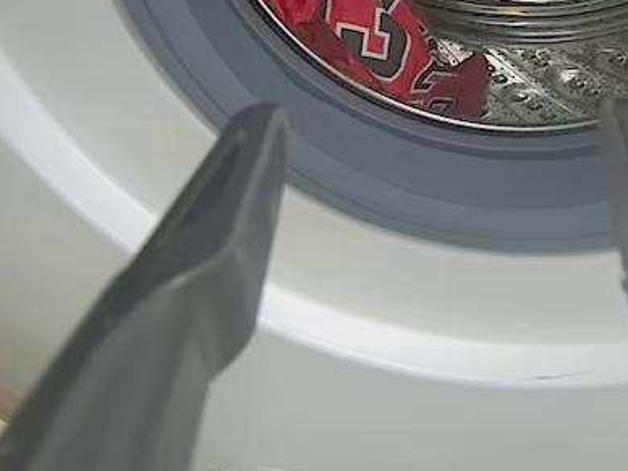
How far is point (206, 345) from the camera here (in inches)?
3.62

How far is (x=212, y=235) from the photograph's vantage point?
0.313ft

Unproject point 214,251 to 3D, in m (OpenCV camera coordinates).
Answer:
(-0.011, 0.001, 0.093)

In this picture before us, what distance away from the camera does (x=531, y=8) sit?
711 millimetres

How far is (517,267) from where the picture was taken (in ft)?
1.356

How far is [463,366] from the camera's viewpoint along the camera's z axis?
0.449 metres

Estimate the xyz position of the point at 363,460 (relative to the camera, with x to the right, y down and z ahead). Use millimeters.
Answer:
(32, 136, 530)

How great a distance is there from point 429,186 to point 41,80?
0.192 m

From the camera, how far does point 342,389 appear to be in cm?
48.2

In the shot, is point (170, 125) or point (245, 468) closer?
point (170, 125)

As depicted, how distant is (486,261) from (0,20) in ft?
0.846

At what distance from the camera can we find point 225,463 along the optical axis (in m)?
0.570

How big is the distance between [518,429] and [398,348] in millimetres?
86

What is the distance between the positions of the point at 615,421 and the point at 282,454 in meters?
0.210

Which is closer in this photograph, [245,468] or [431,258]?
[431,258]

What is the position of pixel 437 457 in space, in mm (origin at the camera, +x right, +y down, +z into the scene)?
(76, 132, 509)

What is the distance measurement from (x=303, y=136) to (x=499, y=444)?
0.732 ft

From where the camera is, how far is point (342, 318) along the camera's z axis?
461 millimetres

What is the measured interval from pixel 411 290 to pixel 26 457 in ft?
1.227

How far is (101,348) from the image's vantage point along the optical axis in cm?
8.3
